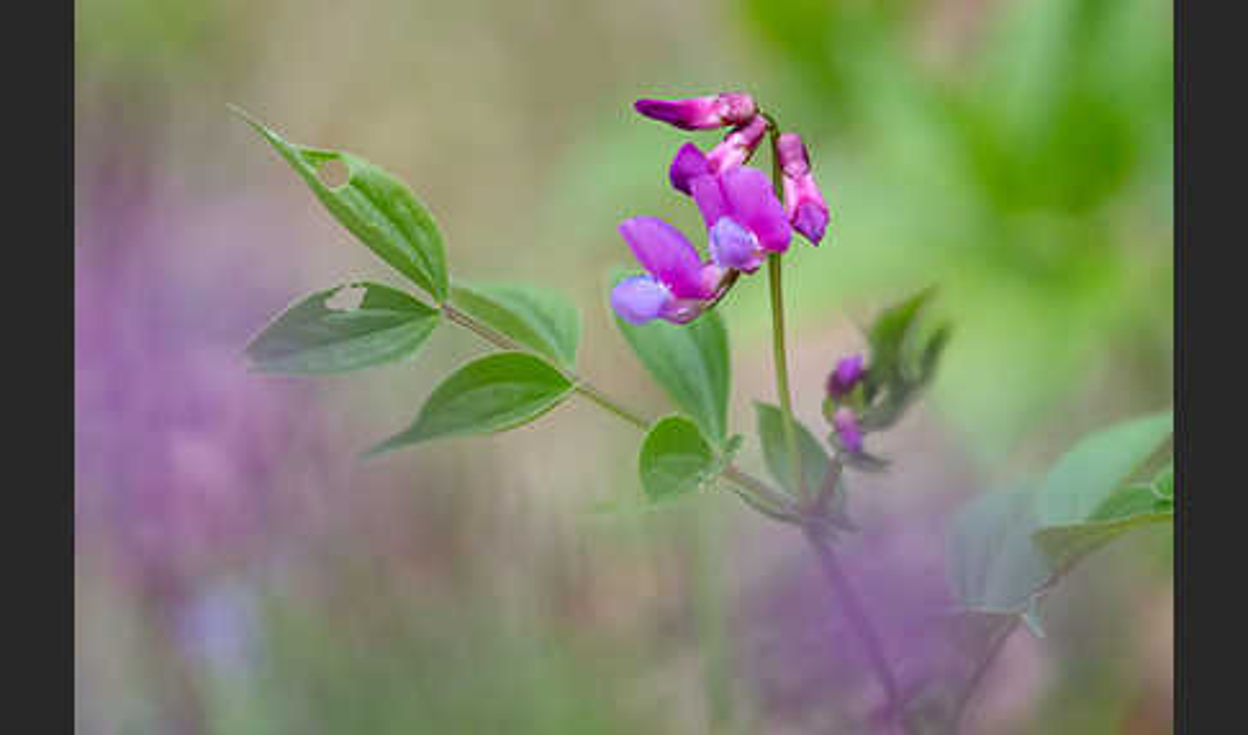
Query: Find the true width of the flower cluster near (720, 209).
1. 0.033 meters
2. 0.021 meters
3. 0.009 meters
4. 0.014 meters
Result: 1
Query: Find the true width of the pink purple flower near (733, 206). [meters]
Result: 0.011 meters.
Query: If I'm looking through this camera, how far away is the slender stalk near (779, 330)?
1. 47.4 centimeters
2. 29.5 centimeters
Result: 2
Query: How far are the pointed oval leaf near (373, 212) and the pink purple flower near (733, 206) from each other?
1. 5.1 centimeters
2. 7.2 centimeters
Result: 1
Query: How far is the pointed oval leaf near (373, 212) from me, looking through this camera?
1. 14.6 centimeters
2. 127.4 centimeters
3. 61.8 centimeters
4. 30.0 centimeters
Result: 4
